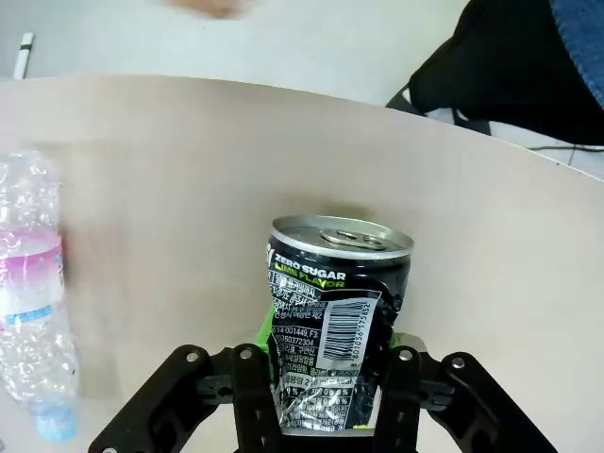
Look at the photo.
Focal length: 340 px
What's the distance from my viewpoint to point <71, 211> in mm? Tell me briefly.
It's roughly 151 mm from the lens.
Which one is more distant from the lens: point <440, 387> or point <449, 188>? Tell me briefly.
The farther one is point <449, 188>.
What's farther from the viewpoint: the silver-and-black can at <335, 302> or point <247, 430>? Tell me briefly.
I think the silver-and-black can at <335, 302>.
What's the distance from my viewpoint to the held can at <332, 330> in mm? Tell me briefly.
Somewhere near 105 mm.
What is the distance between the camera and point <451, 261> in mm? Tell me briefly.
Around 151 mm.
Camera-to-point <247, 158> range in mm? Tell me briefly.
Roughly 144 mm.
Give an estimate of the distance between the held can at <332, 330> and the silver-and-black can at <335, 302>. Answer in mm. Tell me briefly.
My estimate is 10 mm.
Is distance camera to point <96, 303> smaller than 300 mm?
yes
